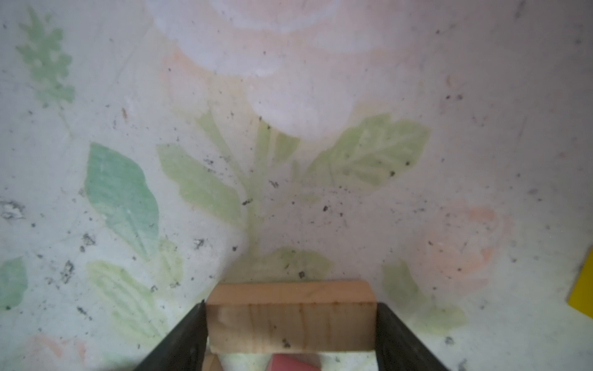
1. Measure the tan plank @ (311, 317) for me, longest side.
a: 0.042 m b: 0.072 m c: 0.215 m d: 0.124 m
b: 0.072 m
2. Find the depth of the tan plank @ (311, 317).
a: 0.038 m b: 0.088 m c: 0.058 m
b: 0.088 m
